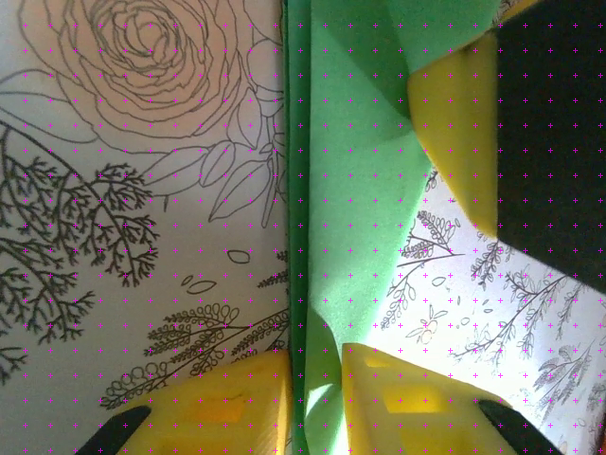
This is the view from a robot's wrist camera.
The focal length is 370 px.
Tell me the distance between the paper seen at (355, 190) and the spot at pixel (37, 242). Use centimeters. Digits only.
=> 6.8
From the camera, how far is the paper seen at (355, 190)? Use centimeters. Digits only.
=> 9.4
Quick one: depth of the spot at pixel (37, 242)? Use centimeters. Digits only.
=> 6.2
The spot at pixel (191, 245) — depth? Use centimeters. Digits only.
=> 7.7
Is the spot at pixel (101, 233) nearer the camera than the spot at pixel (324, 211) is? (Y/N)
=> Y
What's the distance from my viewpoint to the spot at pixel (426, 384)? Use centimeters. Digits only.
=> 7.0
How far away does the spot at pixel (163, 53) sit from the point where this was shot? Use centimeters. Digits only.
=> 6.9
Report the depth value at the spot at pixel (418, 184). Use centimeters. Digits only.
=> 10.7
